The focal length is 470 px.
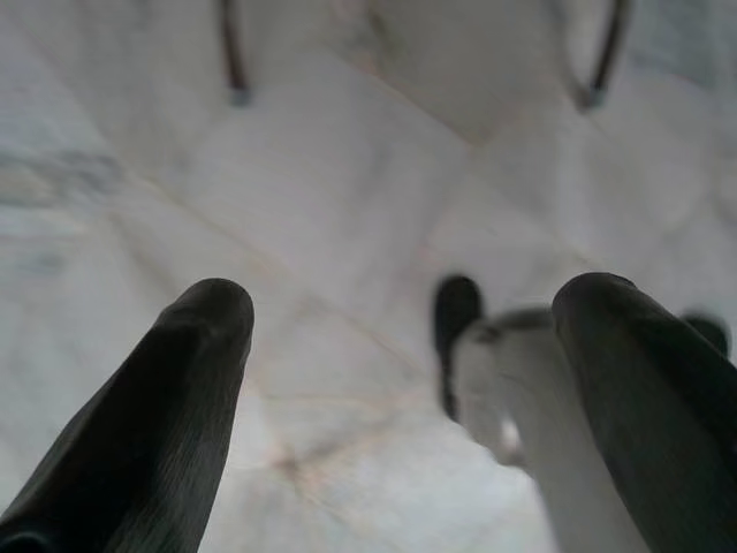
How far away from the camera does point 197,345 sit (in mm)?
74

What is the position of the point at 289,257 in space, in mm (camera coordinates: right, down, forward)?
(-105, -24, 597)

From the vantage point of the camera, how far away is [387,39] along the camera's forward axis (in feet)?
1.950

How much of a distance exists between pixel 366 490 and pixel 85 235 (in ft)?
1.596

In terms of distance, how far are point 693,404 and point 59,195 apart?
697 mm

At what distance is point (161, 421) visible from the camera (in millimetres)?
61

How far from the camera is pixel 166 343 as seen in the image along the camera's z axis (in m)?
0.073

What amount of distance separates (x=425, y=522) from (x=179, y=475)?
631mm

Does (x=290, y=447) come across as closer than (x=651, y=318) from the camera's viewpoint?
No

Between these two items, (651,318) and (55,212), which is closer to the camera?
(651,318)

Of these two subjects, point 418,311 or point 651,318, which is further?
point 418,311

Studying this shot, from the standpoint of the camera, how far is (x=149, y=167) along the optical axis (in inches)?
23.34

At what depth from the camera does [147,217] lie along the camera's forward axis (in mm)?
593

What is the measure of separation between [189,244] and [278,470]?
1.033 ft

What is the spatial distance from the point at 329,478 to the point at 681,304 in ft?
1.670

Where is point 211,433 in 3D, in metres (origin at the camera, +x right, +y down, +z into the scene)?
(-0.026, 0.025, 0.074)

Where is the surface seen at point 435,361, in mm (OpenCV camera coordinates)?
(81, 108, 603)

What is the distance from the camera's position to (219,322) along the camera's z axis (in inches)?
3.23

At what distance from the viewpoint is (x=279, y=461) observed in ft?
2.015

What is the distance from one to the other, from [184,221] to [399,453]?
40.7 cm

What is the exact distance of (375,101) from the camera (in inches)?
23.34
